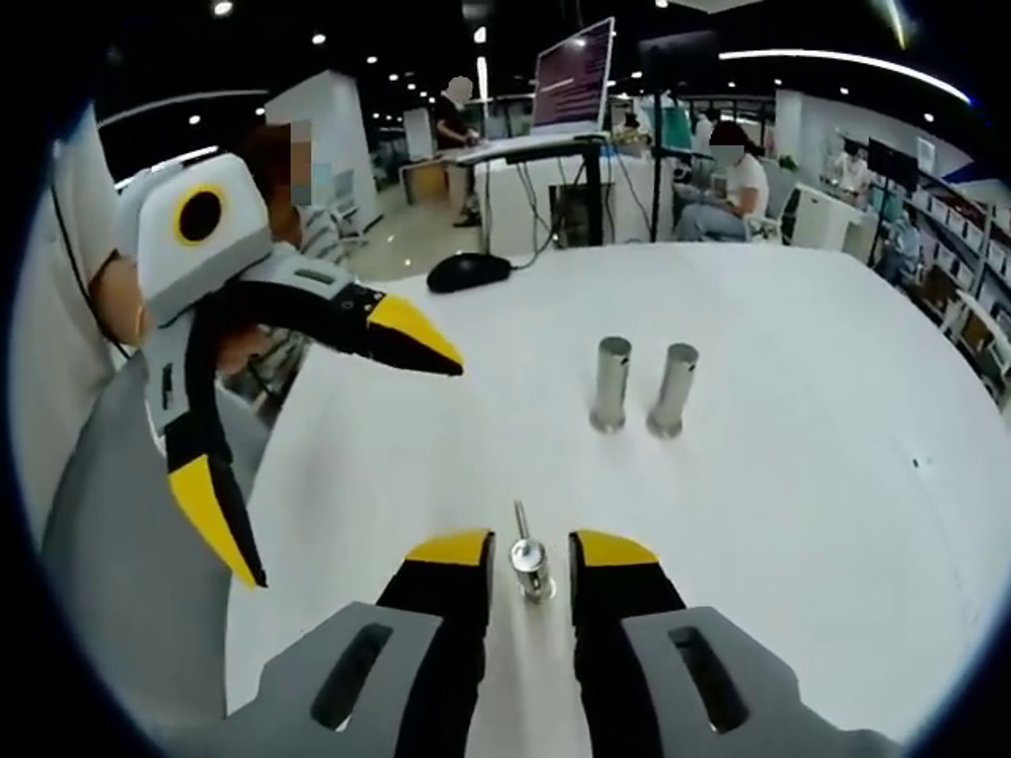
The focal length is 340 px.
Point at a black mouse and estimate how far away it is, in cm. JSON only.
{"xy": [469, 269], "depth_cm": 39.7}
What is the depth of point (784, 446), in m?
0.189
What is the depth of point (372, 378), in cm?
29.4
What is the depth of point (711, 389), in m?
0.240
